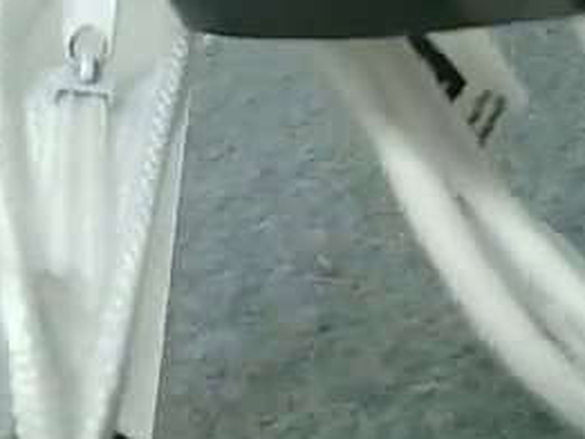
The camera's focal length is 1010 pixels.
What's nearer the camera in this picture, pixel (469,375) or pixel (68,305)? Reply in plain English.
Pixel (68,305) is the nearer one.

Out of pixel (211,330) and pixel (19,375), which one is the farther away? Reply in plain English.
The more distant is pixel (211,330).

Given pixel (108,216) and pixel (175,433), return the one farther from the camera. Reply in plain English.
Pixel (175,433) is further away.

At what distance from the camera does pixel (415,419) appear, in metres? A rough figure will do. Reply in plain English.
It's roughly 0.27 m from the lens.

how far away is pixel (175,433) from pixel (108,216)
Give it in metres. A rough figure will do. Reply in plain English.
My estimate is 0.17 m.

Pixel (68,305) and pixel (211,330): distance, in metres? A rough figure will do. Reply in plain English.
Best guess: 0.20 m.

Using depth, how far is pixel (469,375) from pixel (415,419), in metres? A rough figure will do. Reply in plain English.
approx 0.02 m

